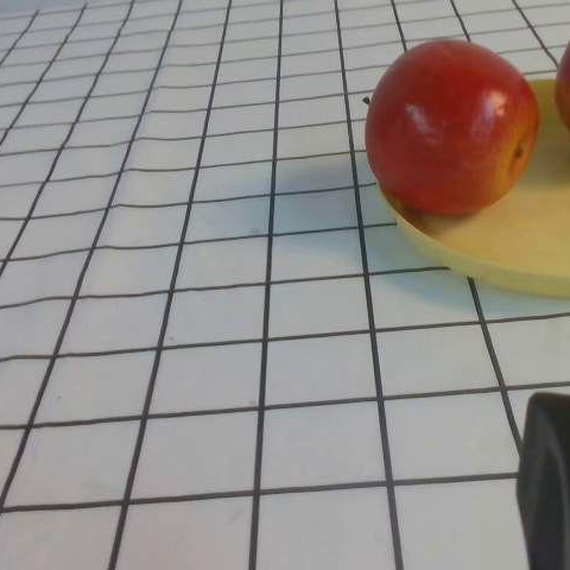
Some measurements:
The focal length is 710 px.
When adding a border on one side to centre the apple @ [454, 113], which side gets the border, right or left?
right

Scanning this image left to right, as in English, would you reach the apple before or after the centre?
after

